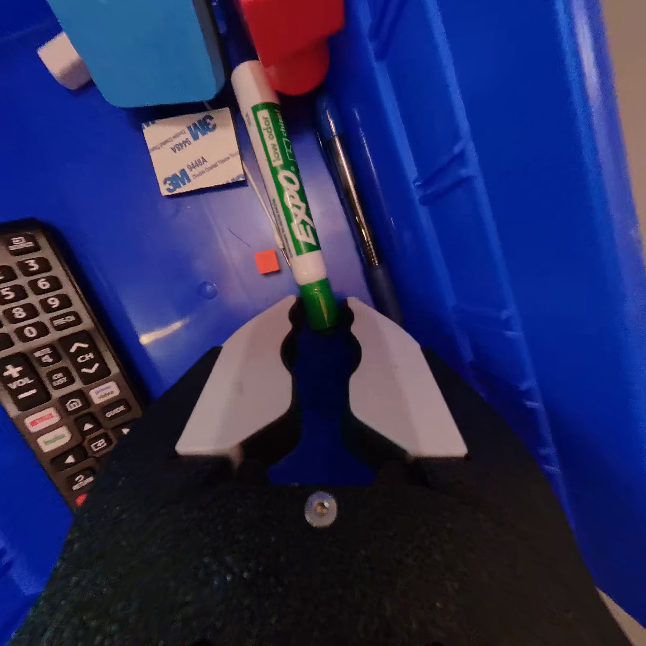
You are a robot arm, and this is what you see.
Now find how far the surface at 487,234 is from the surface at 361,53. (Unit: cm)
Best guess: 7.4 cm.
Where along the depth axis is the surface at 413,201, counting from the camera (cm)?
It's 9.6 cm away.
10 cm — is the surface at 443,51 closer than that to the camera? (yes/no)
Yes.
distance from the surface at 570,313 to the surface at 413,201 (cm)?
5.9 cm or so.
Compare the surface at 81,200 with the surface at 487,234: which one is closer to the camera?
I'd say the surface at 487,234.
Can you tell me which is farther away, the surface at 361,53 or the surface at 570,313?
That's the surface at 361,53.
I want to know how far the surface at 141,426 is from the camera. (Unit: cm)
6.8 cm or so.
